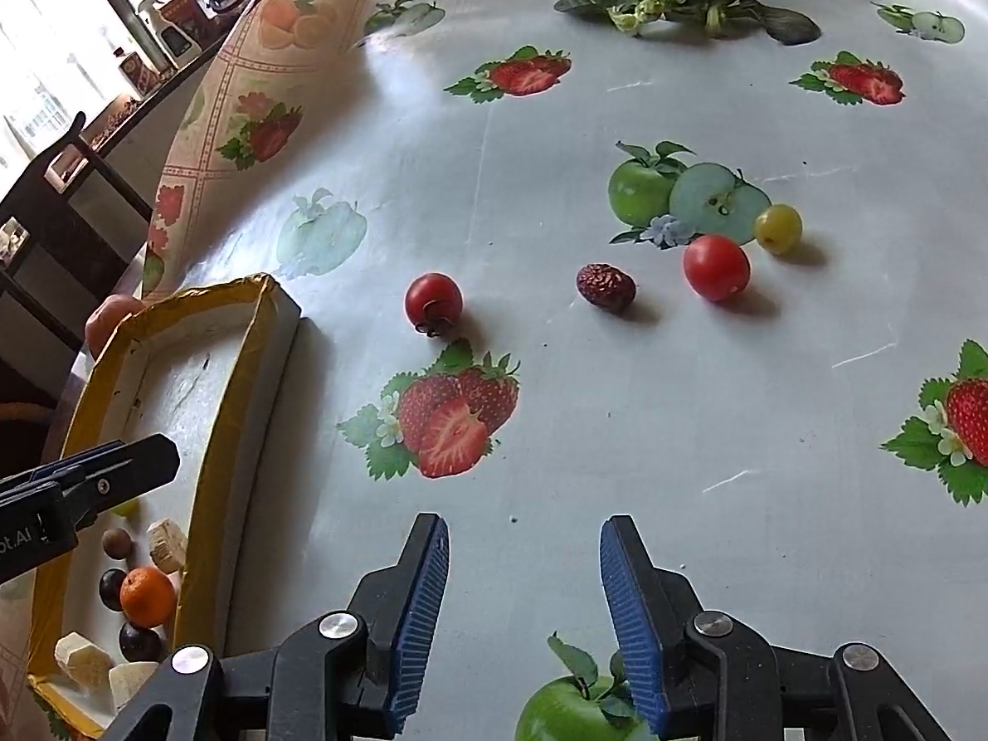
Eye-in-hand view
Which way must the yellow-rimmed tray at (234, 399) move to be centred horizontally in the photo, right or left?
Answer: right
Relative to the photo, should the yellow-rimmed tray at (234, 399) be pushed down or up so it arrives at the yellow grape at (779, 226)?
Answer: up
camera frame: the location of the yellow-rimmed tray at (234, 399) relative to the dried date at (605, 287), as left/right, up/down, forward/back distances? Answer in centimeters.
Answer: left: 18.8 centimeters, down: 5.1 centimeters, forward: 1.1 centimeters
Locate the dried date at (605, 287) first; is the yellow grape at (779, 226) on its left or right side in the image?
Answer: right
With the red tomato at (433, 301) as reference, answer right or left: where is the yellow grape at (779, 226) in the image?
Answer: right
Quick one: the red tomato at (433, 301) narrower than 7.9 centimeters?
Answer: yep
